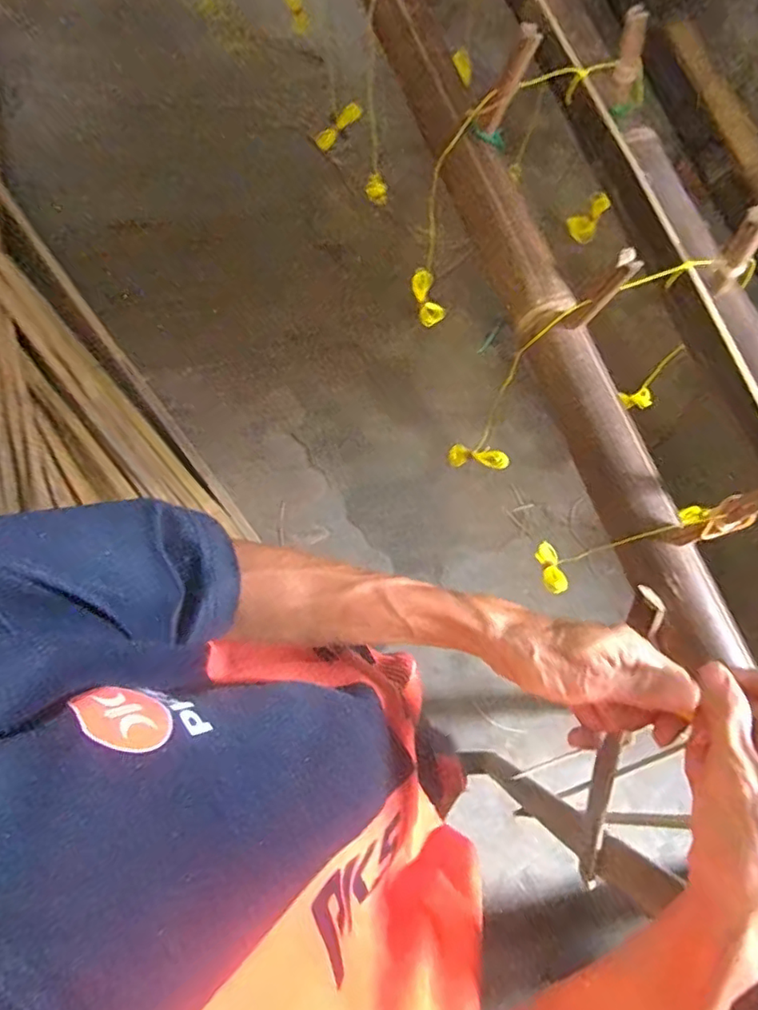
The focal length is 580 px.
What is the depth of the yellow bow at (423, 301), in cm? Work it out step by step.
Edges: (415, 270), (436, 325)
Real span ≈ 7.4 cm
Apparent span = sqrt((436 - 415)^2 + (325 - 270)^2) = 59 px
Distance from the camera = focal length * real span / apparent span = 580 * 7.4 / 59 = 72.7 cm
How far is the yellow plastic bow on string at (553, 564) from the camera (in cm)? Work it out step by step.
Edges: (541, 542), (562, 594)
Real span ≈ 5.7 cm
Apparent span = sqrt((562 - 541)^2 + (594 - 542)^2) = 56 px
Distance from the camera = focal length * real span / apparent span = 580 * 5.7 / 56 = 59.0 cm
